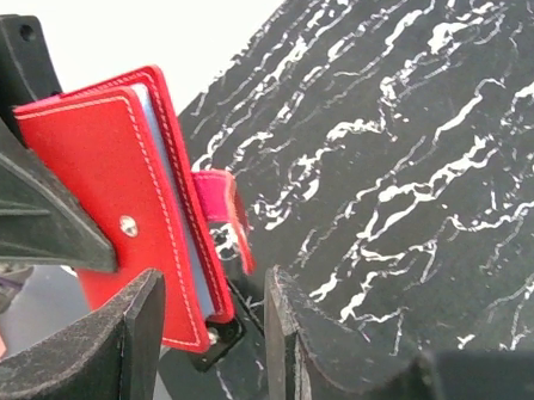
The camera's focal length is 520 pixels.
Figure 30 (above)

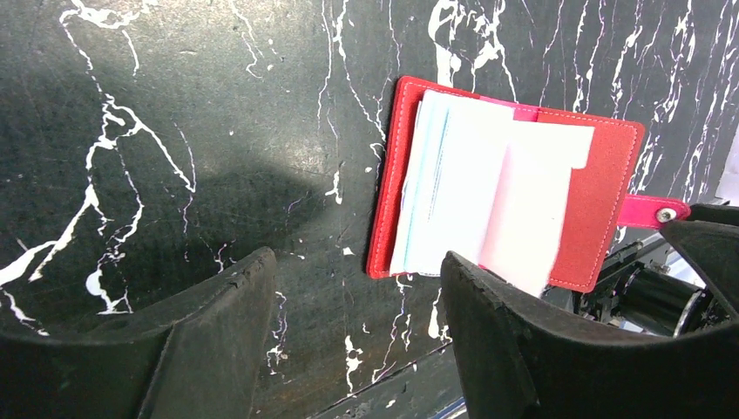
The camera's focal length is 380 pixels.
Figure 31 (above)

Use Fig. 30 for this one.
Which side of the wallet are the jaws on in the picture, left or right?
right
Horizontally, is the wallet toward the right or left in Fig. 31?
right
